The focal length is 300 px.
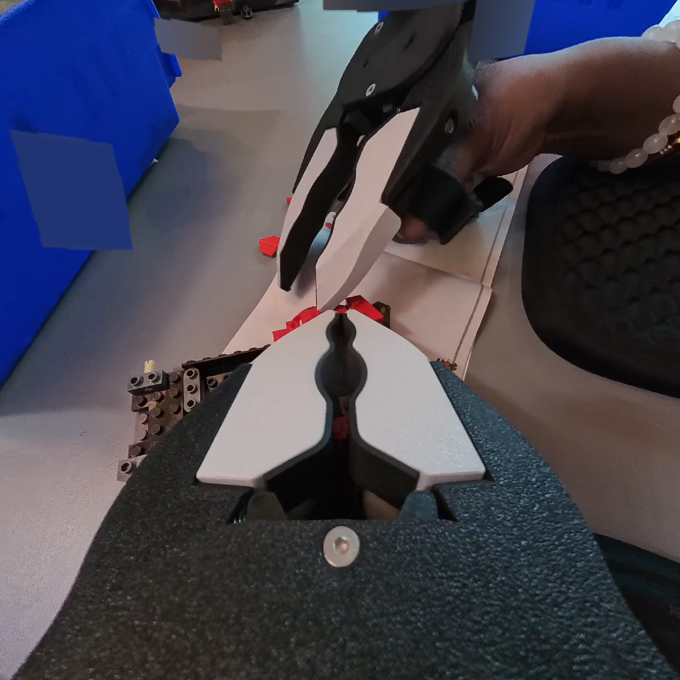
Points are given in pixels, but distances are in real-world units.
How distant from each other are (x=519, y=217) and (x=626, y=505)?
0.607ft

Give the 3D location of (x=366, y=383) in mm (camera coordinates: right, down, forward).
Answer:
(8, 13, 88)

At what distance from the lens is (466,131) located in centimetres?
14.5

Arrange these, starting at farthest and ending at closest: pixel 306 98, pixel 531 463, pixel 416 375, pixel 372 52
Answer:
pixel 306 98, pixel 372 52, pixel 416 375, pixel 531 463

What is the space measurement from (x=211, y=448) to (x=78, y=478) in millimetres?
128

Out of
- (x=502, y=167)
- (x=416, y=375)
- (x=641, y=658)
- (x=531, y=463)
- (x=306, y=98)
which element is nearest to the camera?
(x=641, y=658)

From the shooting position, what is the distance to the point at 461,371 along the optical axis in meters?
0.166

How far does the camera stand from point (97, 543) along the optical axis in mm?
55

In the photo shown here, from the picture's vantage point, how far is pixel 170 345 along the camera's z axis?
0.584 feet

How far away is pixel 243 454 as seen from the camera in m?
0.069

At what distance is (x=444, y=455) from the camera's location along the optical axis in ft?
0.223

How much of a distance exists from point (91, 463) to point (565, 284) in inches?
10.44

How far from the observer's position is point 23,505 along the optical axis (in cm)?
14.2

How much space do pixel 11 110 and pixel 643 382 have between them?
0.340 meters

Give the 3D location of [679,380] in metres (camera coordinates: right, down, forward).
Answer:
(0.169, 0.020, 0.151)

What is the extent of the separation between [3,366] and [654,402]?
13.55 inches

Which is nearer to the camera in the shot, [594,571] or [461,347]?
[594,571]

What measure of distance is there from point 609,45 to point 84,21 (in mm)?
284

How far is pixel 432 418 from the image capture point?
0.077 meters

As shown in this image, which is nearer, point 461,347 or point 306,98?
point 461,347

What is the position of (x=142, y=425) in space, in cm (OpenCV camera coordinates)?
(-9.7, 4.2, 15.2)

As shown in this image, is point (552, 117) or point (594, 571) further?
point (552, 117)

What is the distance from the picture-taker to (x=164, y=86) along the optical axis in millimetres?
240
